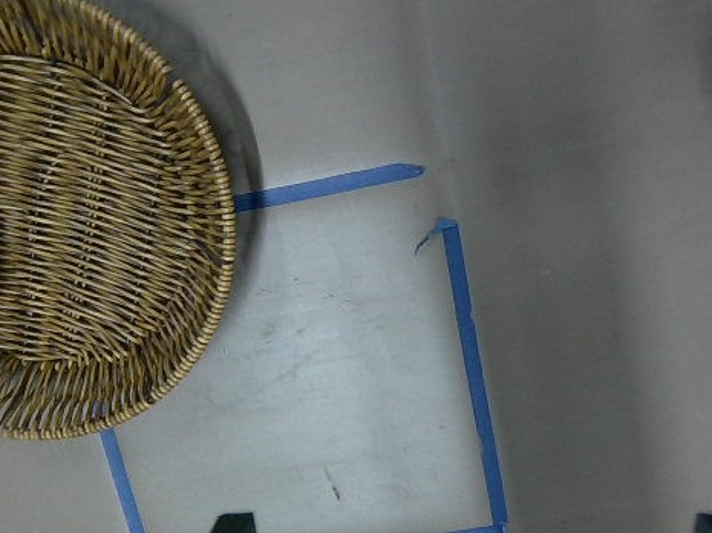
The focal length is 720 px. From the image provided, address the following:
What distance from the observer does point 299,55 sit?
0.395m

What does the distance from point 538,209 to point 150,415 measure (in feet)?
0.888

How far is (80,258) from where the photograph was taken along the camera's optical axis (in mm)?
434

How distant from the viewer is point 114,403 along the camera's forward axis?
0.426m

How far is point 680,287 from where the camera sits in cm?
40.3

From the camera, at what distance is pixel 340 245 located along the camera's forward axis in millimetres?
418

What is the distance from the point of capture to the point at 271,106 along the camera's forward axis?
0.403 m

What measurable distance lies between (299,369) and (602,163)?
21.5 centimetres

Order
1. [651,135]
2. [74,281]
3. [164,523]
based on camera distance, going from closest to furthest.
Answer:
[651,135] < [74,281] < [164,523]

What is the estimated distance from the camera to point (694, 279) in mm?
402

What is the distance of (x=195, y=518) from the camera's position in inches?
18.51

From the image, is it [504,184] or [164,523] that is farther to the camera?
[164,523]

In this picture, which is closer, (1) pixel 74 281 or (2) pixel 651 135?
(2) pixel 651 135

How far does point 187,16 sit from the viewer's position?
0.397 meters

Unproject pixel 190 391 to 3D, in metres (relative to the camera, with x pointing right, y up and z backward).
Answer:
(-0.102, -0.078, -0.450)

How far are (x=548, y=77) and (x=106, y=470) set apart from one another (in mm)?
364

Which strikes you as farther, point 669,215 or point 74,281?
point 74,281

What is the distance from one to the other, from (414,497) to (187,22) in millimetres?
309

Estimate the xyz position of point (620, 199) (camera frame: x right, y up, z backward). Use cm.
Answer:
(14.9, 3.8, -39.5)

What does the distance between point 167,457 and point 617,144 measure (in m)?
0.334

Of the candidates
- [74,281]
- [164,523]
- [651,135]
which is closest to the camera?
[651,135]

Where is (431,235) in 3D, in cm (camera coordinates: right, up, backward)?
(4.3, 1.8, -41.1)
